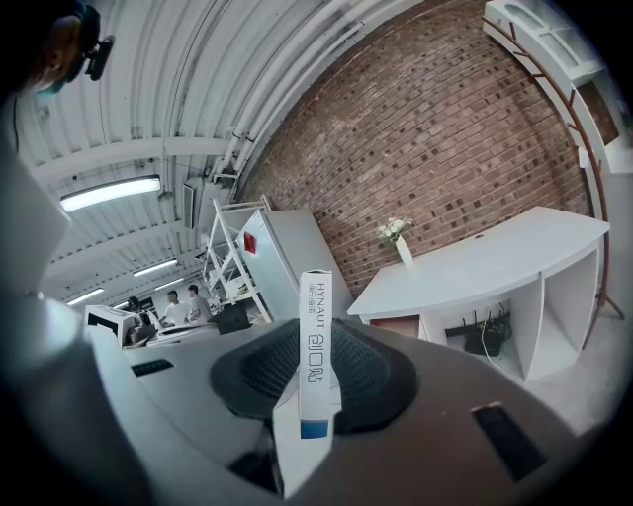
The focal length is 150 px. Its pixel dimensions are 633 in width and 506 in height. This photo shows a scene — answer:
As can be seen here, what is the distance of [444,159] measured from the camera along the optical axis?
0.695 meters

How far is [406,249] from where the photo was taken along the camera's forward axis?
36.64 inches

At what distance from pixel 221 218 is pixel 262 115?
114.6 cm

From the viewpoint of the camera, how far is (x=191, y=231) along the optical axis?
319.8cm

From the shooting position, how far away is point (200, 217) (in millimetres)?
2373

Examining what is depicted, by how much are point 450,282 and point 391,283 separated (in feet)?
1.143

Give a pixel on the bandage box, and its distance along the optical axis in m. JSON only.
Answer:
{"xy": [316, 348], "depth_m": 0.098}

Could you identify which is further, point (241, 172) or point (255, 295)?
point (241, 172)

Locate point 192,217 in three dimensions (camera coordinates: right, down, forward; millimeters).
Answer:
(-2244, -583, 2241)

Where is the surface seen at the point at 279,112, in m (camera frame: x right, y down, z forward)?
(-0.398, -1.506, 1.267)

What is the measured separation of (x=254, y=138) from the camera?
4.578 ft

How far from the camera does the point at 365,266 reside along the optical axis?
1.265 metres

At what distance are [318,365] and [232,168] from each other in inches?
93.64

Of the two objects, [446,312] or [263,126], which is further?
[263,126]

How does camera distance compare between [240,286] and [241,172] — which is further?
[241,172]

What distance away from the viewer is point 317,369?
0.092 metres

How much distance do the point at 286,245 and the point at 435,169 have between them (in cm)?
113.8

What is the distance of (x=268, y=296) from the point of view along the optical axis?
121.8 centimetres
